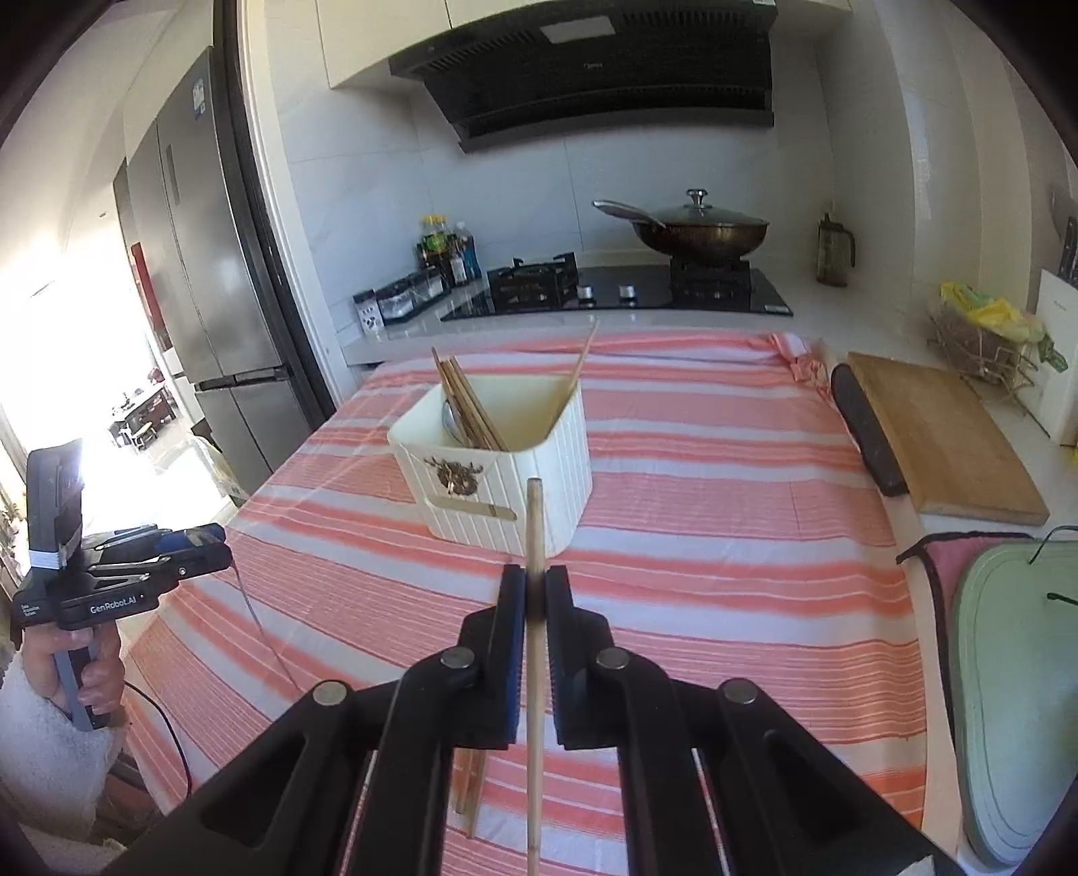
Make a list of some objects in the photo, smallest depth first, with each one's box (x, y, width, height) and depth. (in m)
white plastic basket: [388, 375, 204, 183]; 0.360 m
black gas stove: [442, 253, 350, 68]; 0.912 m
seasoning bottle: [353, 289, 32, 46]; 0.920 m
seasoning bottle: [449, 234, 21, 52]; 1.159 m
seasoning bottle: [455, 221, 27, 59]; 1.214 m

